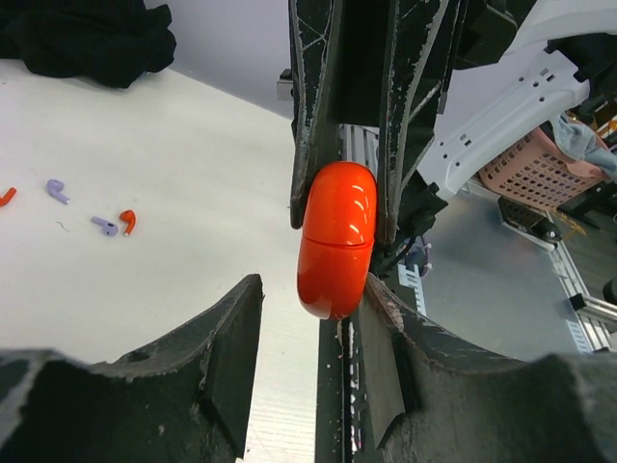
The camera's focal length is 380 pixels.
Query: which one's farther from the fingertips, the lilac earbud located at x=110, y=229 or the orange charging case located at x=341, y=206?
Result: the lilac earbud
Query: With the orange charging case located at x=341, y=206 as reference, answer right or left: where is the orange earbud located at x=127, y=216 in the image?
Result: left
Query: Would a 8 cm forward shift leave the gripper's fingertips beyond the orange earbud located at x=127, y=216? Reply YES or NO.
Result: NO
